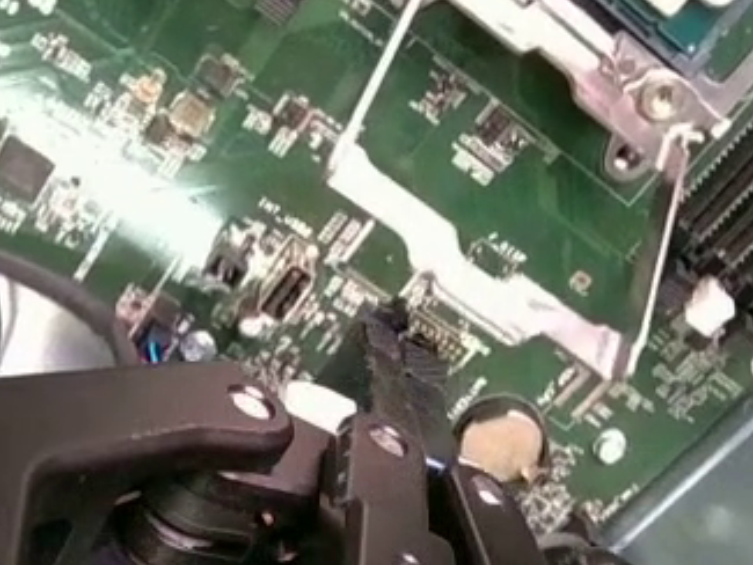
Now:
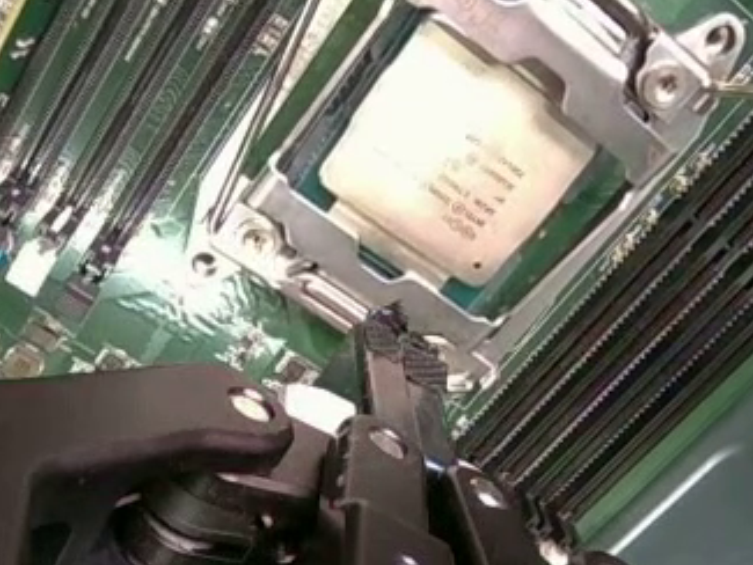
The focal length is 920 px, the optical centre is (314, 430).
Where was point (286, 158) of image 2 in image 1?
out of view
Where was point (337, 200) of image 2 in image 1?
out of view
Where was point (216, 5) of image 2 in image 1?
out of view
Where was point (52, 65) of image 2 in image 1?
out of view
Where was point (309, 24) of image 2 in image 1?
out of view
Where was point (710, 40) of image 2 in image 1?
out of view
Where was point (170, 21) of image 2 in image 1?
out of view
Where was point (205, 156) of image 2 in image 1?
out of view
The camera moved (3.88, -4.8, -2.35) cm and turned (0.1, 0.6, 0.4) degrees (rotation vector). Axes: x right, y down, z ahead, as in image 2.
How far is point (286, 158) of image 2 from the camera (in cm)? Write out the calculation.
In image 1: out of view, so can't triangulate
Depth by eye ≈ 17.9 cm
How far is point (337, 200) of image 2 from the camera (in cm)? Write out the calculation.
In image 1: out of view, so can't triangulate
Depth by eye ≈ 18.3 cm
